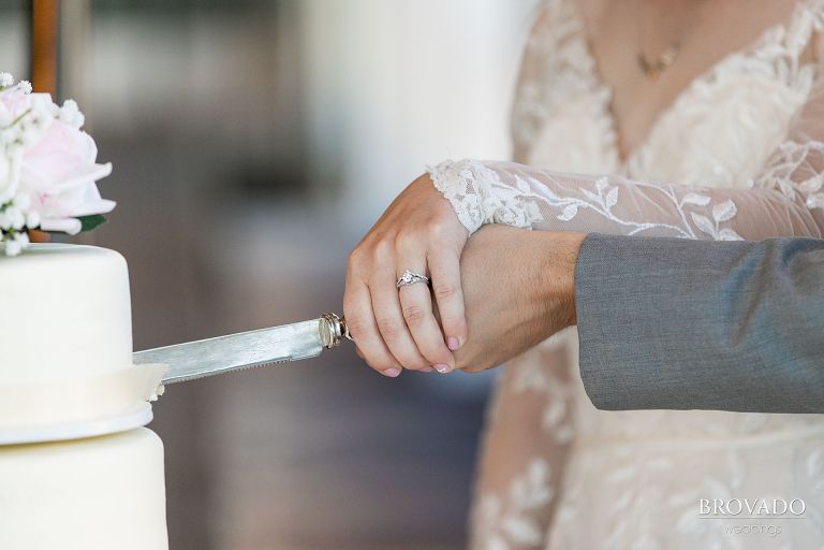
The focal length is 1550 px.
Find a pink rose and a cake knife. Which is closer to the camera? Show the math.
Pink rose: pixel (63, 177), depth: about 104.7 cm
Cake knife: pixel (247, 348), depth: about 120.6 cm
Compare the depths: 104.7 < 120.6
Answer: pink rose
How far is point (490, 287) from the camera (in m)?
1.24
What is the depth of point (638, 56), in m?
1.66
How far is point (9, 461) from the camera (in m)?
1.01
